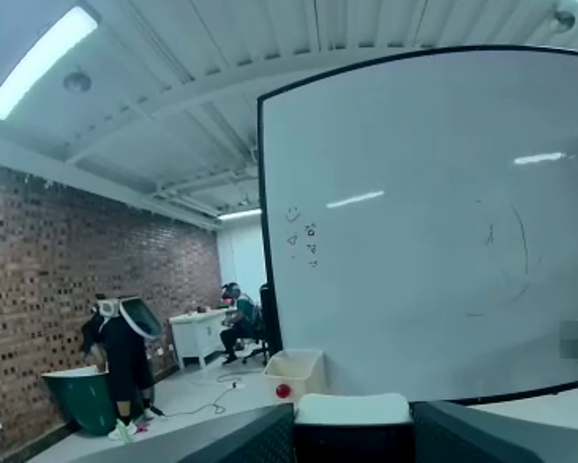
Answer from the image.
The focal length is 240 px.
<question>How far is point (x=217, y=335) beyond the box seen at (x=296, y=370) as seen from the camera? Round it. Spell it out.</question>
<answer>One hundred twenty-three inches.</answer>
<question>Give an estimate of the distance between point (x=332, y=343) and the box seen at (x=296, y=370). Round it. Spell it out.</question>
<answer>Four inches.</answer>
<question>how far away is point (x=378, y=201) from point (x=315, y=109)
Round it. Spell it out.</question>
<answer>Thirteen inches.</answer>
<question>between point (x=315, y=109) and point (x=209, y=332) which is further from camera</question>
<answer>Point (x=209, y=332).</answer>
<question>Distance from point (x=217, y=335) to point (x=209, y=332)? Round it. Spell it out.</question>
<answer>Six inches.</answer>
